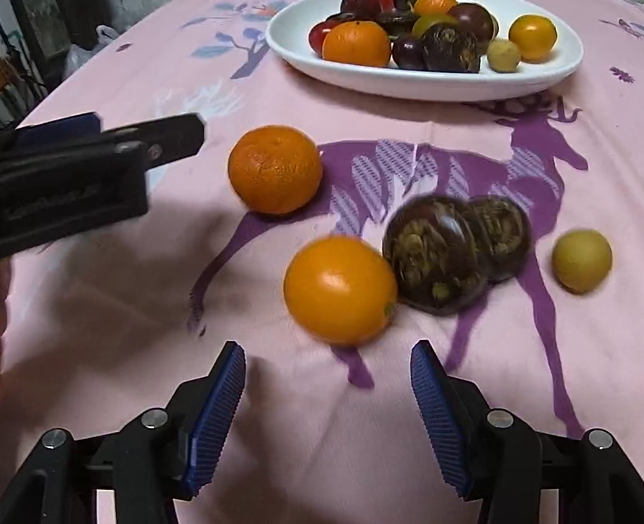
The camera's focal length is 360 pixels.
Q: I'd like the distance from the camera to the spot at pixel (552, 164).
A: Looks like 16.4 cm.
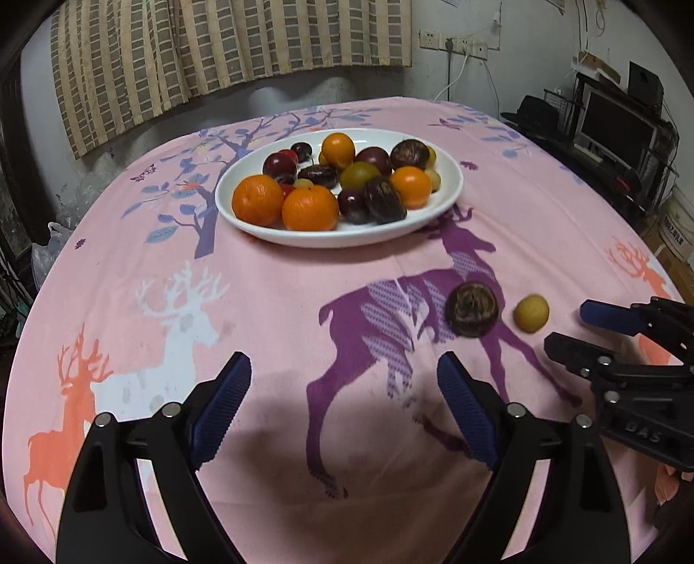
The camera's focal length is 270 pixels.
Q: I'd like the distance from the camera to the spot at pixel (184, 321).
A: Looks like 17.7 cm.
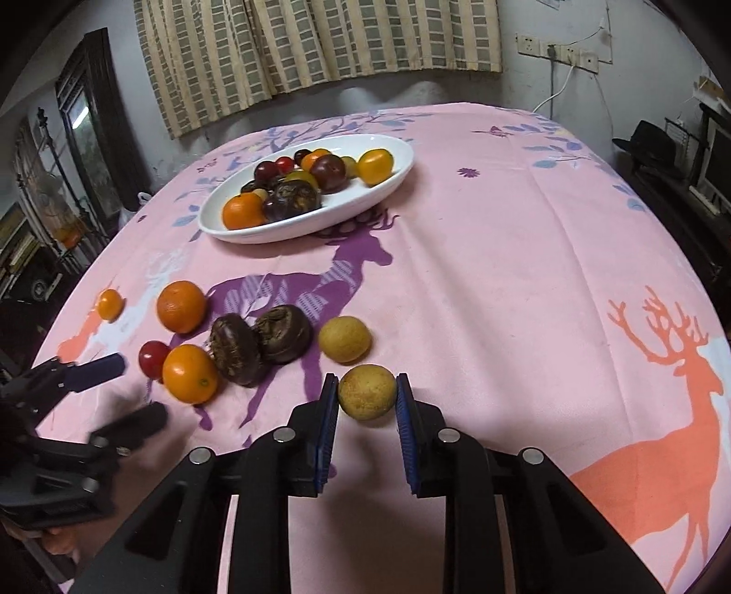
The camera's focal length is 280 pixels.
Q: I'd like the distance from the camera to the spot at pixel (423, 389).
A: Looks like 13.6 cm.
